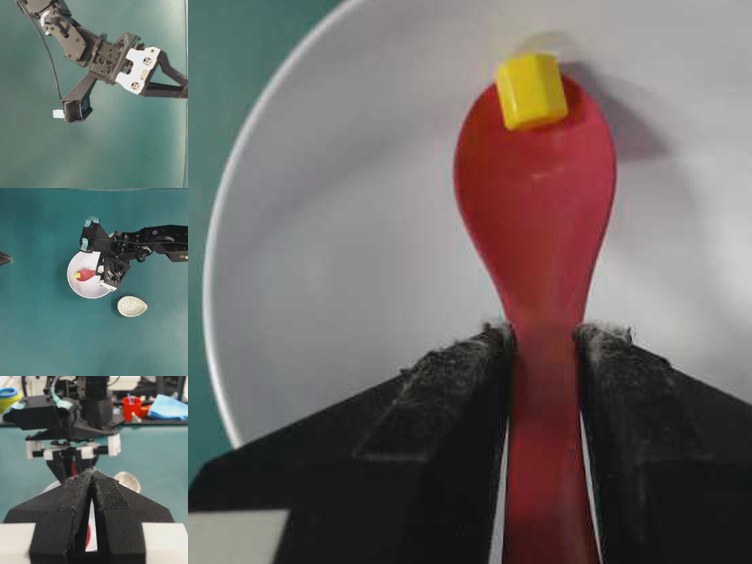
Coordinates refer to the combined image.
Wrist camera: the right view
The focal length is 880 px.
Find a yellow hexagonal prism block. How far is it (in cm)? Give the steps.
Pixel: (533, 91)
Edge pixels: (499, 96), (561, 84)
Size in the image = √((561 - 499)² + (96 - 84)²) = 63 px
True size ≈ 1.4 cm
Distance from the camera = focal length × true size / size in the image = 880 × 1.4 / 63 = 19.6 cm
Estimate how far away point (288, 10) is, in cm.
26.0
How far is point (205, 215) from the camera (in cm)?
27.2
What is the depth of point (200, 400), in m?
0.279
